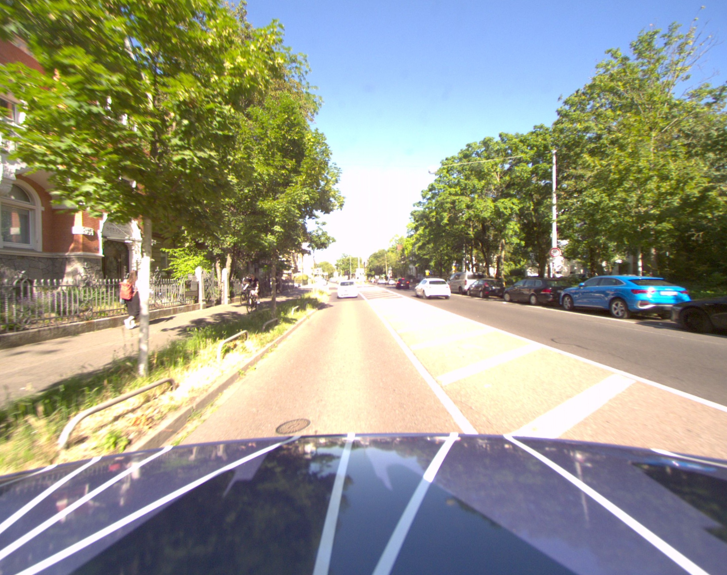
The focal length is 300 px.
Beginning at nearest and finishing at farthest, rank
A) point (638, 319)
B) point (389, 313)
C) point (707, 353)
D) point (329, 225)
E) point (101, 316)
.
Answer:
point (707, 353)
point (101, 316)
point (638, 319)
point (389, 313)
point (329, 225)

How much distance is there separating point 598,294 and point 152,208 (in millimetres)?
14461

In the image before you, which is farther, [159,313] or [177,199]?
[159,313]

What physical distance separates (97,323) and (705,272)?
26857mm

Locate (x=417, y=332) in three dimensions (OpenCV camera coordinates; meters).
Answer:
(1.66, 1.42, 9.70)

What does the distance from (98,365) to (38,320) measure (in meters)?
4.73

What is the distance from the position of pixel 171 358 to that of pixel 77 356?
7.23 feet

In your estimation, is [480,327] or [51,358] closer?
[51,358]

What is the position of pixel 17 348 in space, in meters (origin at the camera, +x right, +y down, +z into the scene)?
(-7.14, 1.26, 6.01)

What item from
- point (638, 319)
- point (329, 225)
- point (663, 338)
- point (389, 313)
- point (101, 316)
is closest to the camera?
point (101, 316)

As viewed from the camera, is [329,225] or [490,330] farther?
[329,225]

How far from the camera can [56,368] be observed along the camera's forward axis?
5226 mm

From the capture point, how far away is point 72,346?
672 cm

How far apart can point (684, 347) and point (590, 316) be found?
253 inches

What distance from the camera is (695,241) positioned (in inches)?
766

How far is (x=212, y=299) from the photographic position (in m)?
16.3

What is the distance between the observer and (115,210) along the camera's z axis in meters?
3.26

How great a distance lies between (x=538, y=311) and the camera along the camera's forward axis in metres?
15.8

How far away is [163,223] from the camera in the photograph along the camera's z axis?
4.25 metres

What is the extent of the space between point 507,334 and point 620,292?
534 cm

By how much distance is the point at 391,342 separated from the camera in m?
8.42

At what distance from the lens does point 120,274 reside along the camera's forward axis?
15263 mm

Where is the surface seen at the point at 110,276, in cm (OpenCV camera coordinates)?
(-1268, -53, 1470)
